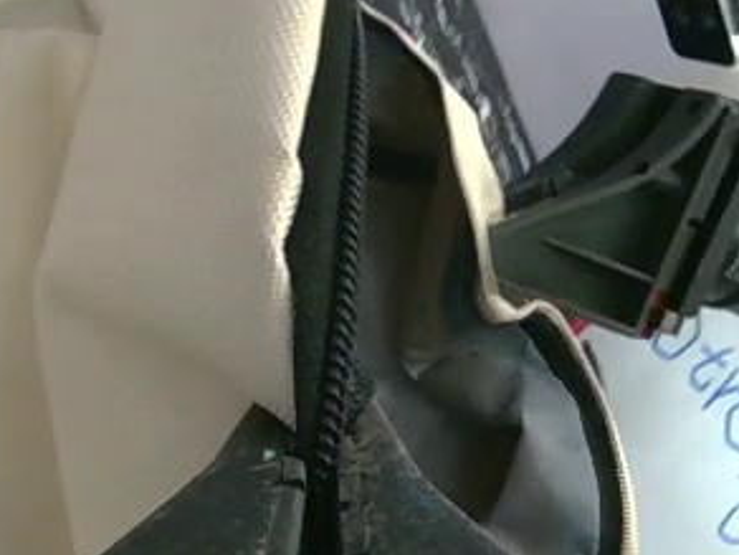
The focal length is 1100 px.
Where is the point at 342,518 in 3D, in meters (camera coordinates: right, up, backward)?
(-0.002, -0.021, -0.095)

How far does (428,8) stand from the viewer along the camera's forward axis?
2.865 ft

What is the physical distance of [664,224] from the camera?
16.71 inches

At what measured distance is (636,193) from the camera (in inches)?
16.50

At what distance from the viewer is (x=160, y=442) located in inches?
5.64

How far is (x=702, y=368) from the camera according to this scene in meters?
0.601

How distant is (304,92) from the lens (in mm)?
130

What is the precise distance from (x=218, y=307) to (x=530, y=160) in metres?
0.815

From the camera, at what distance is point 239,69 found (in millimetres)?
136

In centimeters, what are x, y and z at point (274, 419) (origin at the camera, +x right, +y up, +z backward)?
(-1.1, -1.6, -12.1)

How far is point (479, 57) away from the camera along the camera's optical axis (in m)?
0.917

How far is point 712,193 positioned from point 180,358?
0.327 meters

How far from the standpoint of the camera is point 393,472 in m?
0.106

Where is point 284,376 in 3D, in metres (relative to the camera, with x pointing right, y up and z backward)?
(-0.009, -0.011, -0.121)

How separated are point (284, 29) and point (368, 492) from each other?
6.0cm
